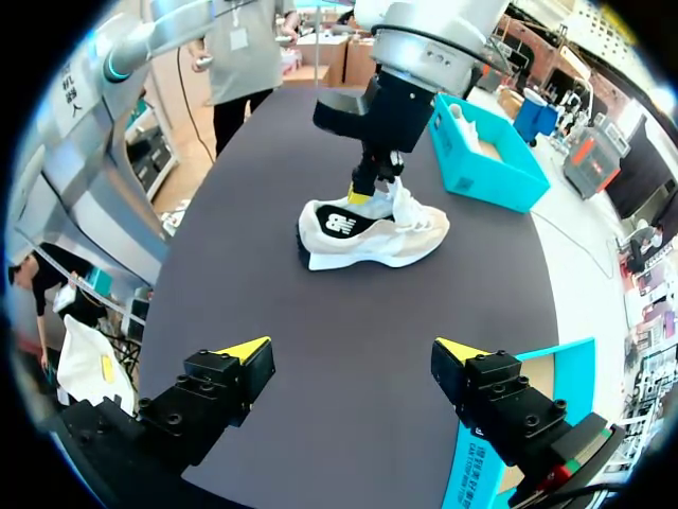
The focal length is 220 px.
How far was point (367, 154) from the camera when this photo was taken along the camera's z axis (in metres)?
0.23

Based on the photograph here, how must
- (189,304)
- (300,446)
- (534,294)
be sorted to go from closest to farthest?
1. (300,446)
2. (189,304)
3. (534,294)

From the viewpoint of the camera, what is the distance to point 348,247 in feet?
1.12

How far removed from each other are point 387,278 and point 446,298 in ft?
0.40

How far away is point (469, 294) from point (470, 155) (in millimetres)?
303

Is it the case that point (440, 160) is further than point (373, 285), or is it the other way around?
point (440, 160)

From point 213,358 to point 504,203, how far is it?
2.251 feet

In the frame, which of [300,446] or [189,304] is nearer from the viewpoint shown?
[300,446]

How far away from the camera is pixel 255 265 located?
1.284 feet

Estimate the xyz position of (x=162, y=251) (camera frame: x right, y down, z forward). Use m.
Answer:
(-0.706, -0.033, 0.600)

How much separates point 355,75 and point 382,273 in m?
3.16

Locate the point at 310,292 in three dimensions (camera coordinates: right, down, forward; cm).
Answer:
(-7.4, 5.4, 38.1)

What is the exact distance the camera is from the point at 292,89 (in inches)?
29.29

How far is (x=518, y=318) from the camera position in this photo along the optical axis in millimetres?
387

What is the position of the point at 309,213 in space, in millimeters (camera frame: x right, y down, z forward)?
(-63, -67, 311)

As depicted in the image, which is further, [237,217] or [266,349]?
[237,217]

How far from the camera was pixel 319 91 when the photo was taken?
2.415ft

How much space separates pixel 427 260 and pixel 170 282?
1.778 ft

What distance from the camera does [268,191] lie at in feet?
1.54

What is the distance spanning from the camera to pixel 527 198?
1.562 ft

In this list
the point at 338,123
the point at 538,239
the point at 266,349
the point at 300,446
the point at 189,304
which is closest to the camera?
the point at 266,349

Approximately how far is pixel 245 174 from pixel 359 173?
382mm

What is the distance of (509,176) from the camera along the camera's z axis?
0.43 meters
